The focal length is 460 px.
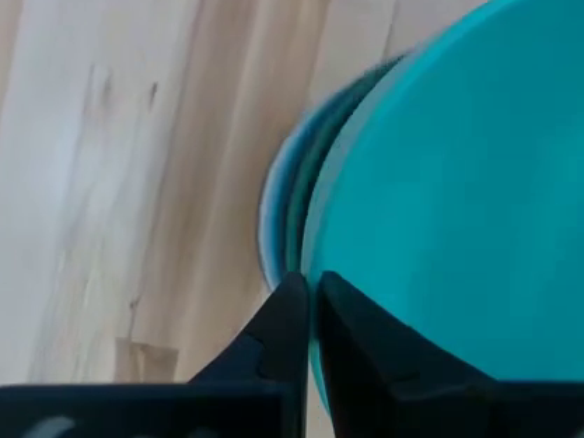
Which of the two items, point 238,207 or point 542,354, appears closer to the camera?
point 542,354

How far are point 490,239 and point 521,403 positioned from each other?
139 millimetres

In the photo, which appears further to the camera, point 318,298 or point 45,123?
point 45,123

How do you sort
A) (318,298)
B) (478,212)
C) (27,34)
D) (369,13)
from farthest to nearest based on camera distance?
(369,13) → (27,34) → (478,212) → (318,298)

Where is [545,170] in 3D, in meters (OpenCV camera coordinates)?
(0.087, -0.017, 0.160)

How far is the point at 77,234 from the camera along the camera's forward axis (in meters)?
0.27

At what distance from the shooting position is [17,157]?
10.19 inches

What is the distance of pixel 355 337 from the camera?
0.240 feet

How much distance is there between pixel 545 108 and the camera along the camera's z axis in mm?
151

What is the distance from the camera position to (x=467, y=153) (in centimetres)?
15.1

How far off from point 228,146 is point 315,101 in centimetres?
6.4

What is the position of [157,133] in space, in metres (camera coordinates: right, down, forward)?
(-0.083, -0.053, 0.276)

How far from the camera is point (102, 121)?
0.879 ft

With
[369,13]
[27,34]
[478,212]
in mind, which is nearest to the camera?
[478,212]

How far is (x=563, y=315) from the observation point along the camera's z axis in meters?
0.17

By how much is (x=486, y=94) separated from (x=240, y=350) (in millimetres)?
117

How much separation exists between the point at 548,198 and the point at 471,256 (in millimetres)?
34

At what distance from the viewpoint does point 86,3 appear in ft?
0.85

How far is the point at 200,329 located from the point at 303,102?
0.16m

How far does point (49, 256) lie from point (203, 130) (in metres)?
0.12

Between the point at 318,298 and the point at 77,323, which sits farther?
the point at 77,323

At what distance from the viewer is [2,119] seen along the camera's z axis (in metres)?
0.26

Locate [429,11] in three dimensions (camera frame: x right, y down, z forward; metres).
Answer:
(0.092, -0.140, 0.308)
